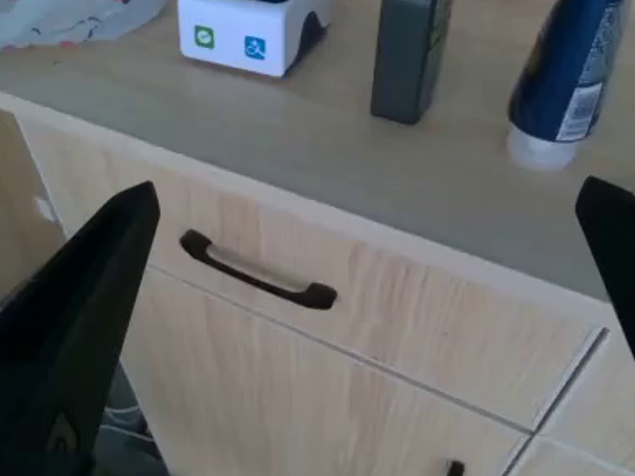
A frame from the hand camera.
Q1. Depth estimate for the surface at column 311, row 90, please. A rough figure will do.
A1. Approx. 17 inches.

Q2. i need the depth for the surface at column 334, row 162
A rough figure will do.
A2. Approx. 14 inches.

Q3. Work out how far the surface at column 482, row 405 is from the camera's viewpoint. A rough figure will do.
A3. Approx. 16 inches.

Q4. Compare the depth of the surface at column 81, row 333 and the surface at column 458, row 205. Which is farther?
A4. The surface at column 458, row 205.

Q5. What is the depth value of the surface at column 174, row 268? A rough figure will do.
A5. Approx. 19 inches.

